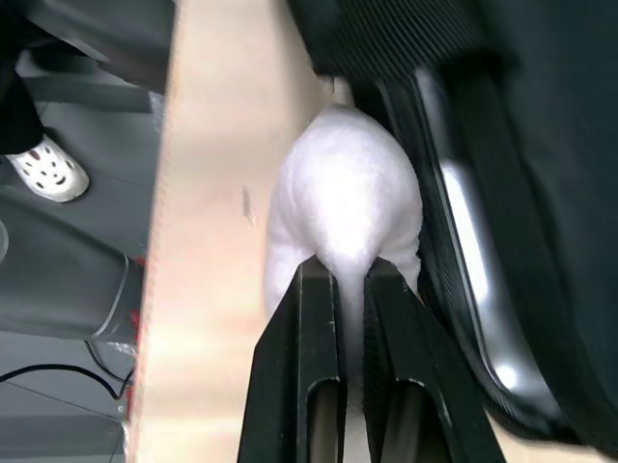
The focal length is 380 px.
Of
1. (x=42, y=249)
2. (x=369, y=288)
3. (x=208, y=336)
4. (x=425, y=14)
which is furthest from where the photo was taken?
(x=42, y=249)

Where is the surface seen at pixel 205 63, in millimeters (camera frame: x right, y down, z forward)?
(-48, -76, 174)

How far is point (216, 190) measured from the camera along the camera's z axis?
155 mm

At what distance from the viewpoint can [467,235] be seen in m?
0.105

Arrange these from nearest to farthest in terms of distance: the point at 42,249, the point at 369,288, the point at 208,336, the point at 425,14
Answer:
1. the point at 369,288
2. the point at 425,14
3. the point at 208,336
4. the point at 42,249

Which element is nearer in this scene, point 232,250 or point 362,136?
point 362,136

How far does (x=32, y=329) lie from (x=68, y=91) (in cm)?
77.1

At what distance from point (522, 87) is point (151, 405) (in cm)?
15.5

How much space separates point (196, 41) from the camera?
0.579 ft

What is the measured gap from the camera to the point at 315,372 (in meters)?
0.060

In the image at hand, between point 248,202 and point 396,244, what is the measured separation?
3.06 inches

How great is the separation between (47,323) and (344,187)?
30.9 cm

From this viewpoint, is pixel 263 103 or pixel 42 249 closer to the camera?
pixel 263 103

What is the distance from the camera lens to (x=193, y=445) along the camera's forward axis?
12.9 centimetres

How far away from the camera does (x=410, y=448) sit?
64mm

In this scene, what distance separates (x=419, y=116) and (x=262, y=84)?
9.4 centimetres

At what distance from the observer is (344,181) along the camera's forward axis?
0.085 m

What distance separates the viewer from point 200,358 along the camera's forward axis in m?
0.136

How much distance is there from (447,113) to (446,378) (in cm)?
7.5

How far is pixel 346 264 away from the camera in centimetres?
7.8

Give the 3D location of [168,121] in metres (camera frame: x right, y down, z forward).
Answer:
(-0.061, -0.047, 0.165)

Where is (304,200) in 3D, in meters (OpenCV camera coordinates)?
(-0.001, -0.007, 0.089)
